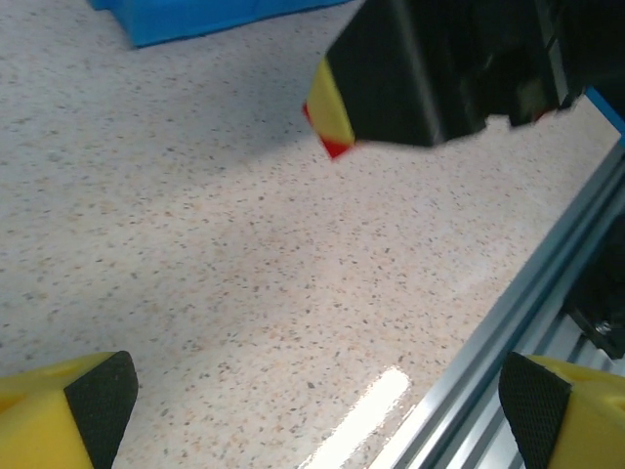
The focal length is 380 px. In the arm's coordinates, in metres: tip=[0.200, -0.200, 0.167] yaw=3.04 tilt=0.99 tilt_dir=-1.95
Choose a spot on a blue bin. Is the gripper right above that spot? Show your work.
Blue bin: pixel (150, 21)
Spot straight below the gripper: (215, 400)
Error right in the image ≈ -0.082 m
Error up in the image ≈ 0.240 m
Image right, in the arm's axes = (cos(yaw), sin(yaw)) = (cos(3.04), sin(3.04)) = (-0.995, 0.101)
Image up, in the arm's axes = (-sin(yaw), cos(yaw)) = (-0.101, -0.995)
Move = error right × image right + error up × image up = -0.082 × (-0.995, 0.101) + 0.240 × (-0.101, -0.995) = (0.057, -0.247) m
New position = tip + move = (0.200, -0.200) + (0.057, -0.247) = (0.257, -0.447) m
Length of the move = √(0.057² + (-0.247)²) = 0.253 m
Lined up (within 0.02 m)? 0.253 ≥ 0.02, so no
